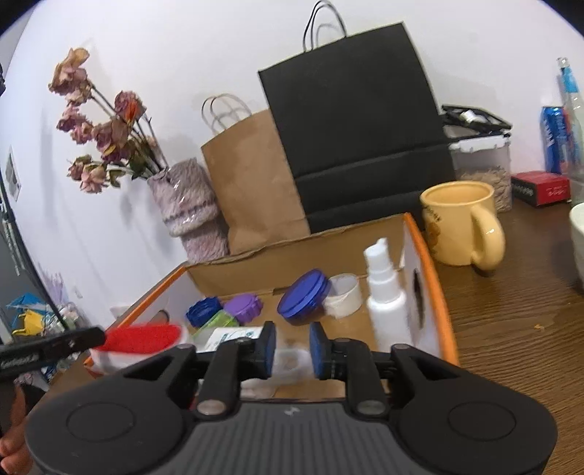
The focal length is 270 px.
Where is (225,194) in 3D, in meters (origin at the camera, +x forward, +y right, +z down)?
(0.554, -0.145, -0.147)

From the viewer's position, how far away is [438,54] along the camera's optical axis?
325mm

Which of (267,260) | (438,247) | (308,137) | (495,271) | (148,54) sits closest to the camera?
(495,271)

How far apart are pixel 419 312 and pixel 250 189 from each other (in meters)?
0.405

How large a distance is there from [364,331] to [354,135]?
0.279 m

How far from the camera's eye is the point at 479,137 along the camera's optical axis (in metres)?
0.294

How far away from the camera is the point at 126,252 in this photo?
2.851 feet

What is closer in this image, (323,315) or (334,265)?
(323,315)

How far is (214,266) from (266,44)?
0.445 meters

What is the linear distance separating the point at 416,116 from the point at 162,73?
0.593m

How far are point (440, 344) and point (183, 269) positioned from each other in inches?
14.54

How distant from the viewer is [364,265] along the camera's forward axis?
1.037 feet

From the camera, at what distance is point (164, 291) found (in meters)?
0.352

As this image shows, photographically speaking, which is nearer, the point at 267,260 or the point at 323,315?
the point at 323,315

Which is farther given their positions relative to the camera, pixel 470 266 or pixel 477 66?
pixel 477 66

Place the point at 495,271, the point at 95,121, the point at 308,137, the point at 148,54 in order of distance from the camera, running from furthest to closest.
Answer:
1. the point at 95,121
2. the point at 148,54
3. the point at 308,137
4. the point at 495,271

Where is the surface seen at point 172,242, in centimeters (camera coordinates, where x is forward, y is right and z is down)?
(75.6, -36.2, -6.4)

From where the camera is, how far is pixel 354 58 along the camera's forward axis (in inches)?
11.90

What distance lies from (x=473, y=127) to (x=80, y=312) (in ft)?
6.878

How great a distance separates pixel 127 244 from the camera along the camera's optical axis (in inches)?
33.15

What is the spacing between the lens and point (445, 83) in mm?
350

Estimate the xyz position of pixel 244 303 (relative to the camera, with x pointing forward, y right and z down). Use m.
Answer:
(0.336, -0.061, 0.050)

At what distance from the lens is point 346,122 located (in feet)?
1.170
